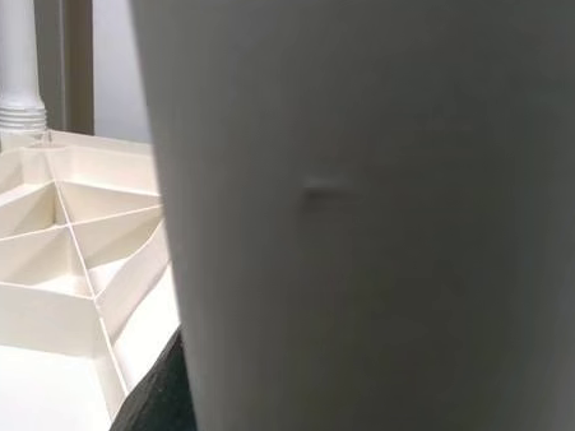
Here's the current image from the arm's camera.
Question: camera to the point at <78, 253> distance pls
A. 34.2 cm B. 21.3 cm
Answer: A

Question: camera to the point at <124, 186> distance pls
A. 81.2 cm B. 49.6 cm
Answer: B

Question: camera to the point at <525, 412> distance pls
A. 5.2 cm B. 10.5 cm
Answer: A

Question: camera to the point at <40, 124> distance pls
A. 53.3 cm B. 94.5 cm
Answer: A

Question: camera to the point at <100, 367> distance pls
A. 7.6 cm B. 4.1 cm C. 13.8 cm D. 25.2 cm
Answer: D

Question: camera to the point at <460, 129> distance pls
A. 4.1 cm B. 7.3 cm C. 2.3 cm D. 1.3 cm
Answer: A

